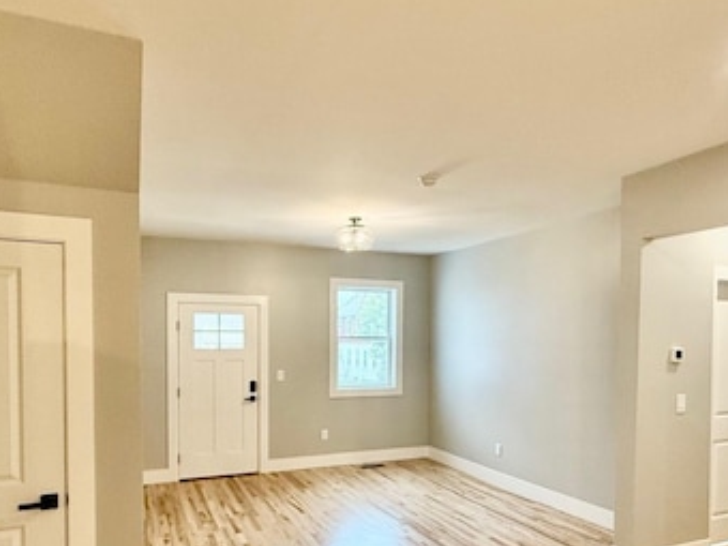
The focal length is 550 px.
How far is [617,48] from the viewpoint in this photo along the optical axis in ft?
7.47

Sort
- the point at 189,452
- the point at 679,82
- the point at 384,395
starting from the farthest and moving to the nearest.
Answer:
the point at 384,395, the point at 189,452, the point at 679,82

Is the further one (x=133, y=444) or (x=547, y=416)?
(x=547, y=416)

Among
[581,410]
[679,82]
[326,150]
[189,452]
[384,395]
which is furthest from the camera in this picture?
[384,395]

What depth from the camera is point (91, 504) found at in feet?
7.32

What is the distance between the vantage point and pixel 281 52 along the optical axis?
235 cm

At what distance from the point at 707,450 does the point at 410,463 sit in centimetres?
369

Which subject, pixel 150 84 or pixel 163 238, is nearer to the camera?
pixel 150 84

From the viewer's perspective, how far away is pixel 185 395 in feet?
20.0

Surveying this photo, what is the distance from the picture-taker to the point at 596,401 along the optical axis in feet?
15.5

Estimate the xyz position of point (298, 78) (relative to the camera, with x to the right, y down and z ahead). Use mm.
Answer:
(-282, -808, 2569)

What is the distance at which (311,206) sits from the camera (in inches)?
189

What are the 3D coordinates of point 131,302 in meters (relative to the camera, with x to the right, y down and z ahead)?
(-1.02, 0.16, 2.43)

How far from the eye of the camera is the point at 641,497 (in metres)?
3.58

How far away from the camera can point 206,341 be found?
20.7 feet

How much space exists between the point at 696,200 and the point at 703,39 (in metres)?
1.48

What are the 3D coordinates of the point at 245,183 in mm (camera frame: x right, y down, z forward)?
(-847, -592, 4114)

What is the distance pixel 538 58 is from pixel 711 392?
9.98 ft

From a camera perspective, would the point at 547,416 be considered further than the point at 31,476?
Yes

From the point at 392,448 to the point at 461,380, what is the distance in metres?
1.34

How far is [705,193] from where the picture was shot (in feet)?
11.1

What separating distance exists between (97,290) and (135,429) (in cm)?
62

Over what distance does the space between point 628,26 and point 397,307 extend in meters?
5.38
